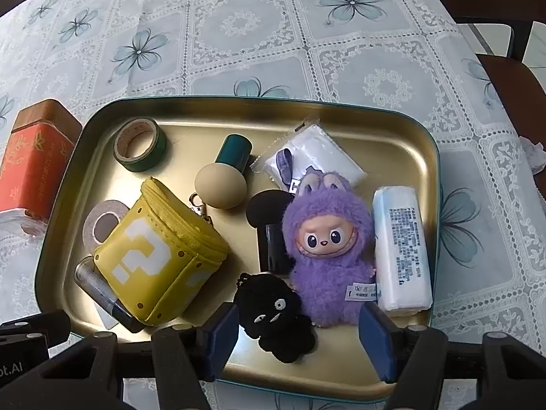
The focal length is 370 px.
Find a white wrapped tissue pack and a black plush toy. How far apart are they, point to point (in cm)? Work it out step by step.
White wrapped tissue pack: pixel (401, 250), depth: about 20.2 cm
Black plush toy: pixel (274, 323), depth: about 21.5 cm
Difference across the image: about 8.6 cm
Depth difference = 21.5 - 20.2 = 1.3 cm
Distance = sqrt(difference across the image^2 + depth difference^2) = sqrt(8.6^2 + 1.3^2) = 8.7 cm
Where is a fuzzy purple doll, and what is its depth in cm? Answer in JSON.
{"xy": [328, 245], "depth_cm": 21.4}
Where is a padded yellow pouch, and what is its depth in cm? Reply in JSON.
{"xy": [159, 250], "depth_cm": 20.1}
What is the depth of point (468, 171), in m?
0.27
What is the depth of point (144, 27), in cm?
37.3
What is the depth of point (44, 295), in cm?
24.9
